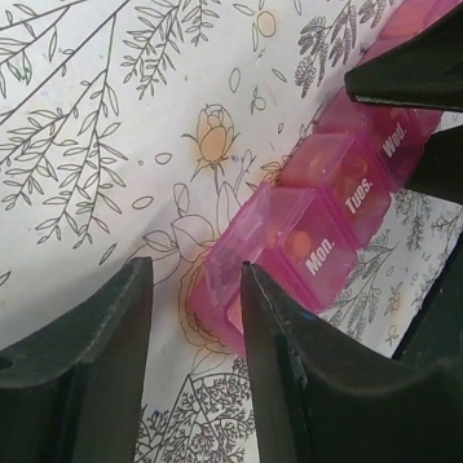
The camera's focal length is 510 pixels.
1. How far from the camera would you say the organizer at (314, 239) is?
17.0 centimeters
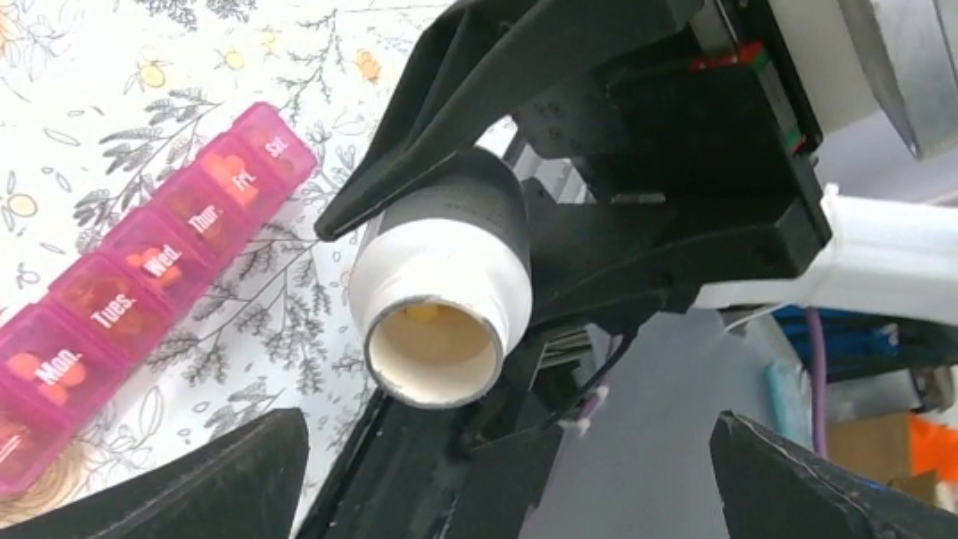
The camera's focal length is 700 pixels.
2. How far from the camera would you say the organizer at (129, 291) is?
26.1 centimeters
